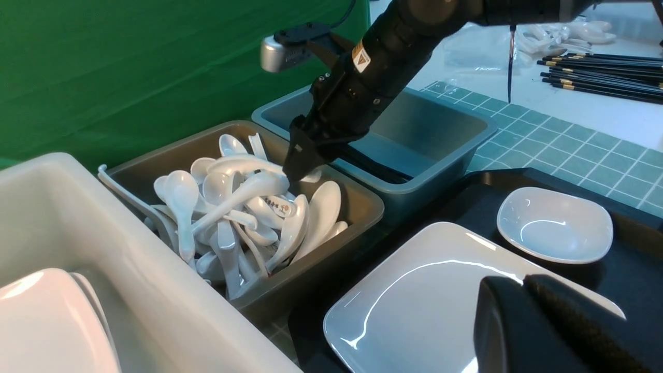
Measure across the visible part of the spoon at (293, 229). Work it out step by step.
Real size ≈ 7.9 cm
Opposite edges: (279, 264), (306, 200)
Apparent size = sqrt((306 - 279)^2 + (264 - 200)^2) = 69 px
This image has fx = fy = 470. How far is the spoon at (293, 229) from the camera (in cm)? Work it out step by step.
Distance from the camera = focal length * real size / apparent size = 470 * 7.9 / 69 = 53.8 cm
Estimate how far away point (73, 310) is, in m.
0.478
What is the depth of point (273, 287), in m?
0.436
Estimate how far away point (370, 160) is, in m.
0.744
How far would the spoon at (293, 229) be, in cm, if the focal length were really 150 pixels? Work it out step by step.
Distance from the camera = focal length * real size / apparent size = 150 * 7.9 / 69 = 17.2 cm
